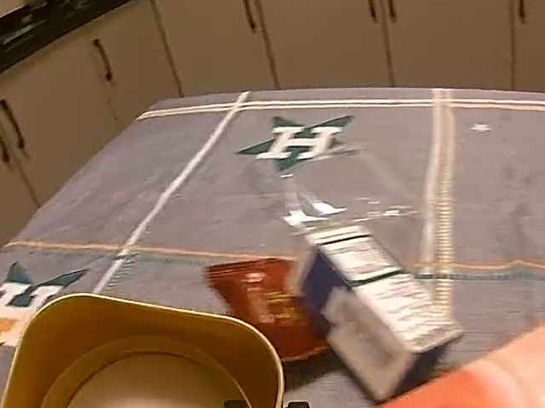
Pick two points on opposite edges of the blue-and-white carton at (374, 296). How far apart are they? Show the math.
True size: about 4.7 cm
Endpoints: (327, 338), (405, 270)
Size in the image = sqrt((405 - 327)^2 + (338 - 270)^2) = 103 px
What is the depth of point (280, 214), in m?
0.362
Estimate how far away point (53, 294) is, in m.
0.341
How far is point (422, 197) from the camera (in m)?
0.344
